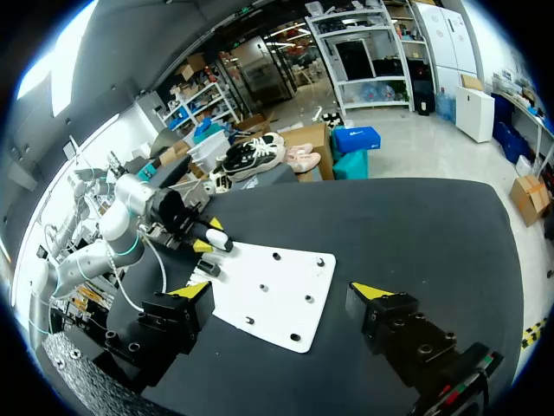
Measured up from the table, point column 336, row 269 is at 0.0 cm.
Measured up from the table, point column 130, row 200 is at 20.7 cm.
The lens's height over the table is 26.2 cm.
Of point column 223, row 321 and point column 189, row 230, point column 223, row 321 is lower.
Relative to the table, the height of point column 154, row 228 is 12.3 cm.
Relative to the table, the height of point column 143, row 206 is 17.9 cm.
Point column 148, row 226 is 13.4 cm above the table.
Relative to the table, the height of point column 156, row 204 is 17.2 cm.
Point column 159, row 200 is 17.5 cm above the table.
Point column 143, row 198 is 19.2 cm above the table.
